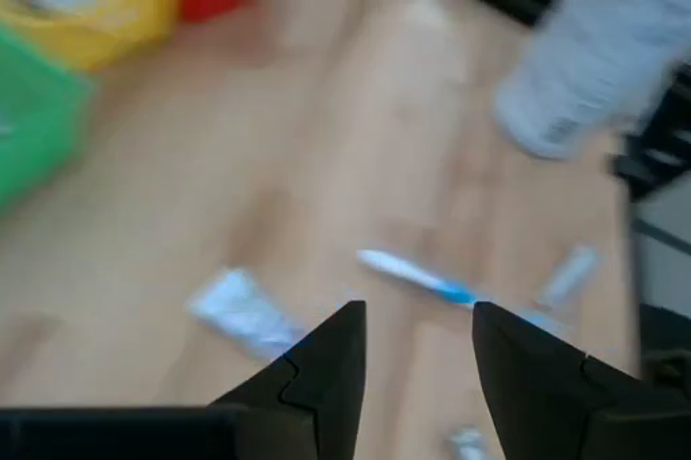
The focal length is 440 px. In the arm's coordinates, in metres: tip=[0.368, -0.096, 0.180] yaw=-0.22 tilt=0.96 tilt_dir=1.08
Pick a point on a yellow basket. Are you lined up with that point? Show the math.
Yellow basket: pixel (87, 38)
Spot straight below the gripper: (286, 437)
Gap right in the image ~ -0.169 m
Gap up in the image ~ 0.229 m
Image right, in the arm's axes = (cos(yaw), sin(yaw)) = (cos(-0.22), sin(-0.22)) = (0.976, -0.218)
Image up, in the arm's axes = (-sin(yaw), cos(yaw)) = (0.218, 0.976)
Move = gap right * image right + gap up * image up = -0.169 * (0.976, -0.218) + 0.229 * (0.218, 0.976) = (-0.115, 0.260) m
New position = tip + move = (0.368, -0.096) + (-0.115, 0.260) = (0.253, 0.164) m
Distance to move = sqrt((-0.115)**2 + 0.260**2) = 0.284 m
Lined up (within 0.02 m)? 0.284 >= 0.02, so no
